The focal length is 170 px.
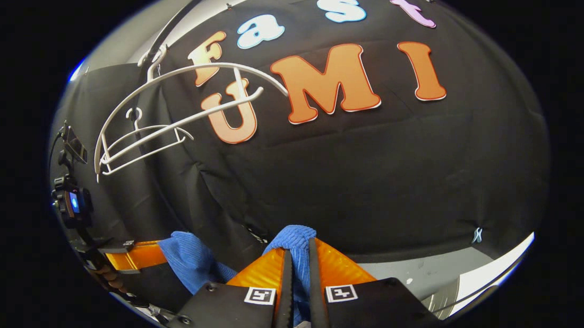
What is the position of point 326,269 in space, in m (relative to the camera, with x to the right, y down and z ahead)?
(0.021, 0.075, 0.085)

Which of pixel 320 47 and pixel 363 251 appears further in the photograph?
pixel 363 251

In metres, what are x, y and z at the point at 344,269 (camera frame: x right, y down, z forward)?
(0.032, 0.074, 0.082)

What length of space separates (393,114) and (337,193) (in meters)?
0.447

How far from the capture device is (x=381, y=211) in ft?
2.293

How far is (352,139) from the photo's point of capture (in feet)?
2.029

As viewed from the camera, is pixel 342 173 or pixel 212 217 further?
pixel 212 217

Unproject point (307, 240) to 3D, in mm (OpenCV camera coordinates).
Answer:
(13, 72, 128)

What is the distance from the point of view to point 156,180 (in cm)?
67.5

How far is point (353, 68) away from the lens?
50.4 centimetres

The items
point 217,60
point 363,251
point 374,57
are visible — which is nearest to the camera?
point 374,57

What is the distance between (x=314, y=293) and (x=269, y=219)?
938 millimetres

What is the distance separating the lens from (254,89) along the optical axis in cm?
63.4

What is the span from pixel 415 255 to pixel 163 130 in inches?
53.91

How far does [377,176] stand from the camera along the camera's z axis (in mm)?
640

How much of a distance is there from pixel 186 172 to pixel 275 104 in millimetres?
663

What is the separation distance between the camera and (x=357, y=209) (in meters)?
0.736

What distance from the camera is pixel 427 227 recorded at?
645 mm

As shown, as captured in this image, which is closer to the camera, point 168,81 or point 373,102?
point 373,102

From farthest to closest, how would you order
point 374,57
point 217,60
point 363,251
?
point 363,251
point 217,60
point 374,57

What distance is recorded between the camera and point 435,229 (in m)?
0.629

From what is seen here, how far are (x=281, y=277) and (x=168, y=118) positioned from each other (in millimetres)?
1152

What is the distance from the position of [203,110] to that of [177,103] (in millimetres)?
276
